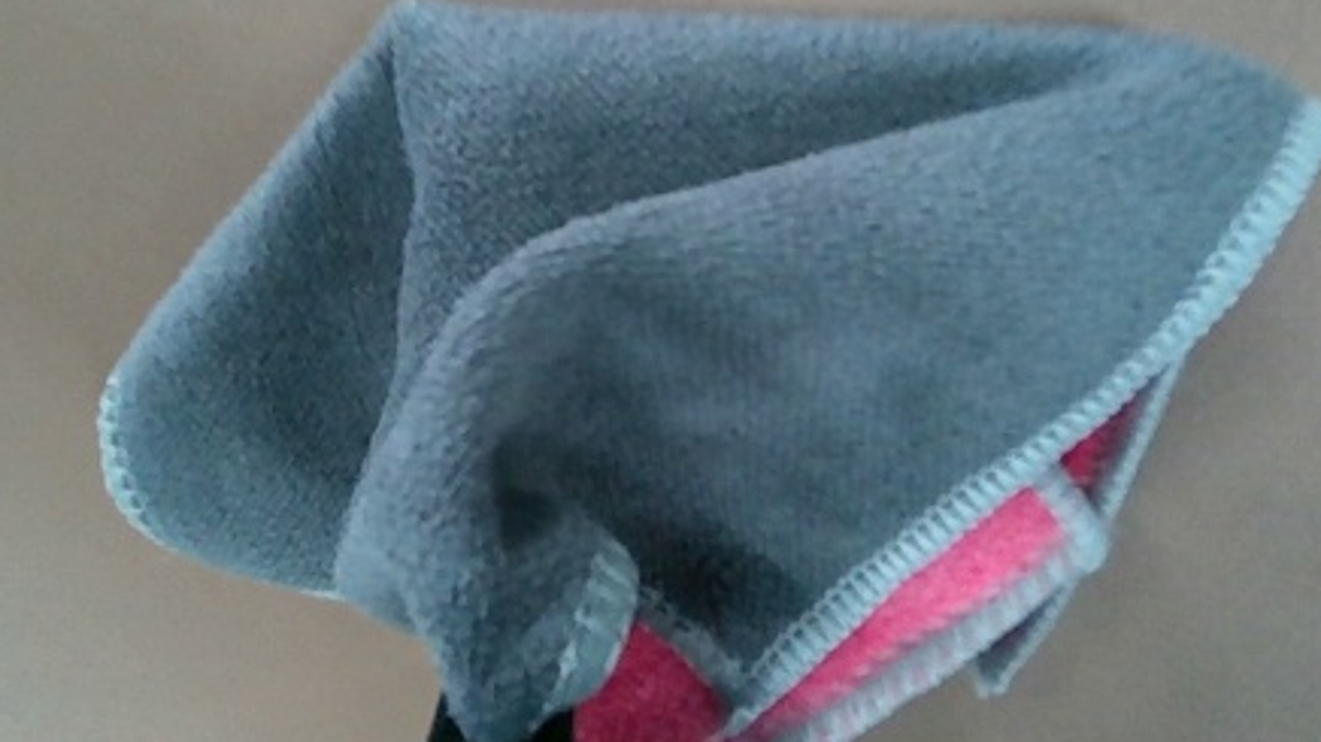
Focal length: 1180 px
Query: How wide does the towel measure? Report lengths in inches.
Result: 6 inches
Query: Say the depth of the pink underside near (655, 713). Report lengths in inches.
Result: 6 inches
